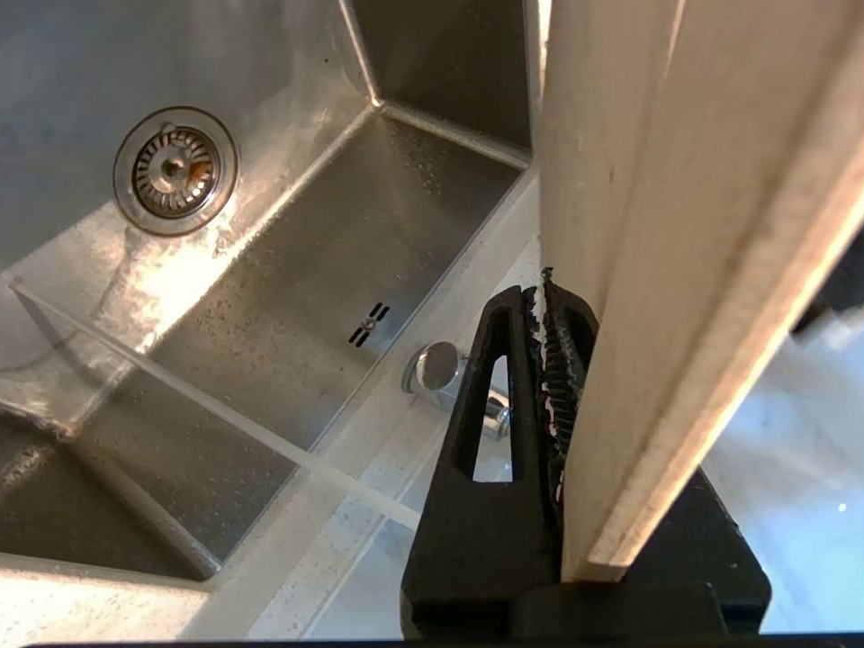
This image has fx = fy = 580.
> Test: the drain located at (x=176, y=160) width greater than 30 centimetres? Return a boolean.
False
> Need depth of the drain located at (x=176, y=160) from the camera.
50.1 centimetres.
